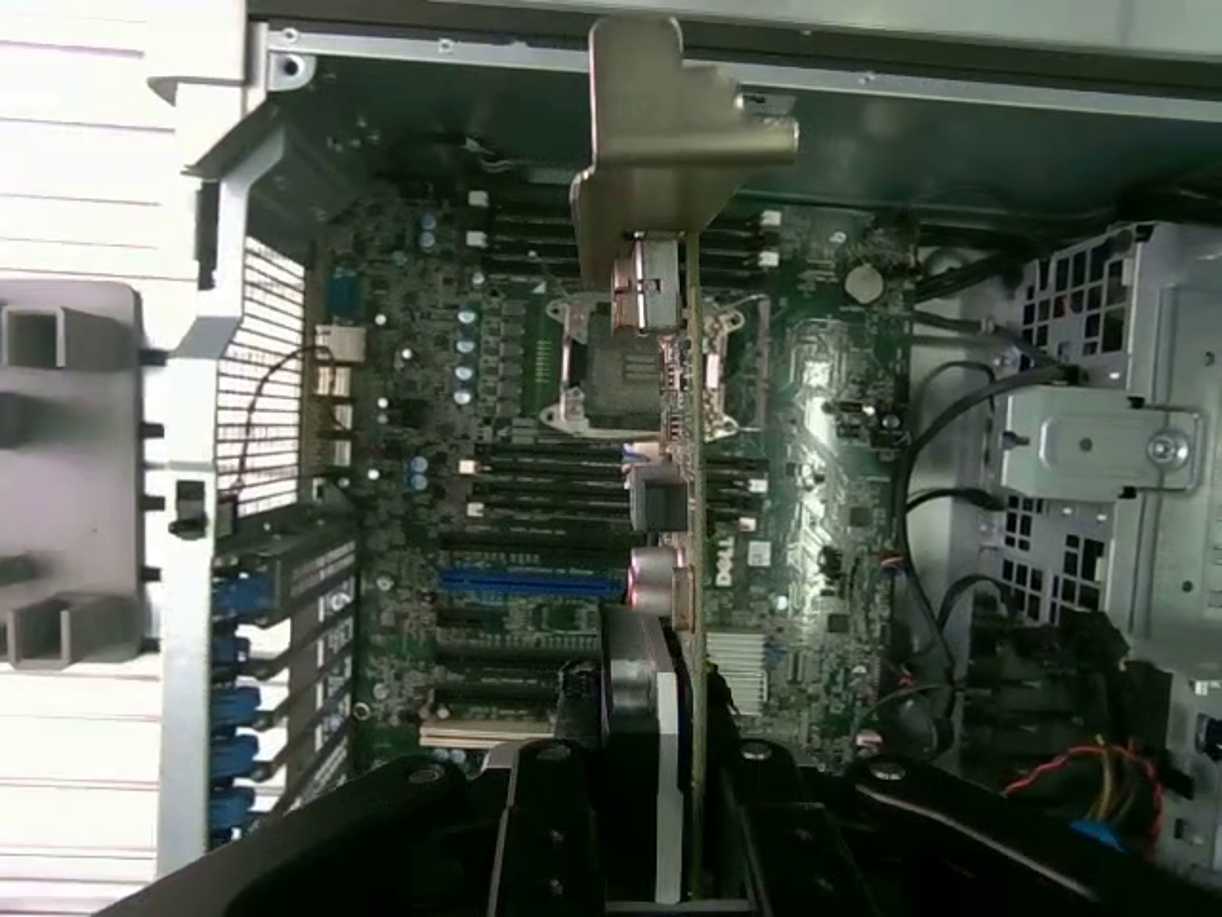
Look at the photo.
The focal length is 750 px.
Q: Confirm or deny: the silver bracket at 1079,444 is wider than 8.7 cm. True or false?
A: false
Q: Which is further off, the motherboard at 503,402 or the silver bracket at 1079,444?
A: The motherboard is the more distant one.
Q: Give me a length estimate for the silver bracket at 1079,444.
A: Best guess, 8.5 cm.
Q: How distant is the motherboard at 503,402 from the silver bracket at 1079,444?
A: Around 26.7 cm, point to point.
